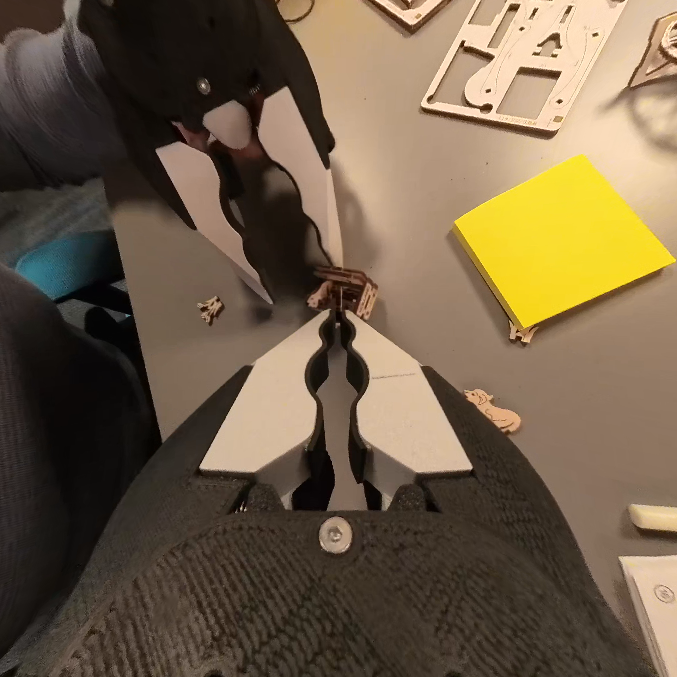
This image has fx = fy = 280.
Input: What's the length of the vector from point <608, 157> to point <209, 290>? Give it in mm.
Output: A straight line from point <608, 157> to point <209, 290> would be 277 mm long.
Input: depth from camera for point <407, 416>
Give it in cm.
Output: From the viewpoint of this photo, point <407, 416> is 7.8 cm away.
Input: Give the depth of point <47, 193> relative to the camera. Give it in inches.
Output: The z-distance from the camera to point <47, 193> is 58.9 in.
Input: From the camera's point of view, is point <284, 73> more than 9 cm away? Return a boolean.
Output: true
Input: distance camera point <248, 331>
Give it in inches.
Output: From the viewpoint of this photo, point <248, 331> is 8.4 in away.
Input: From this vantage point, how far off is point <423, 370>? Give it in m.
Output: Along the camera's viewing axis, point <423, 370> is 0.095 m out.
